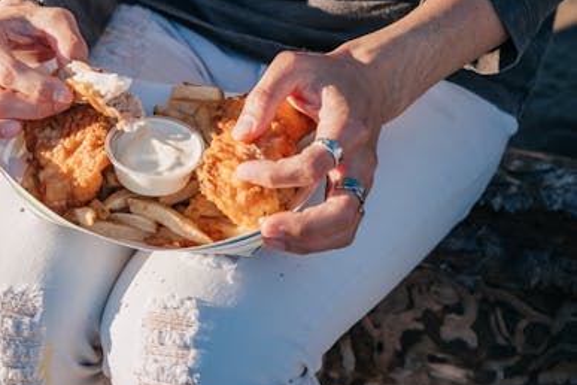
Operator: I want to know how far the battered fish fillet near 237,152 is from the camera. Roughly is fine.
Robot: 89 cm.
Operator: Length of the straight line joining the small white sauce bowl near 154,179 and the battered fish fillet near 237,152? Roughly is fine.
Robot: 6 cm.
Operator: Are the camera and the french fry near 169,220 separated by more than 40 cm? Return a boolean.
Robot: True
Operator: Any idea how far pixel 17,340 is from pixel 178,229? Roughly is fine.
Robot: 14 cm.
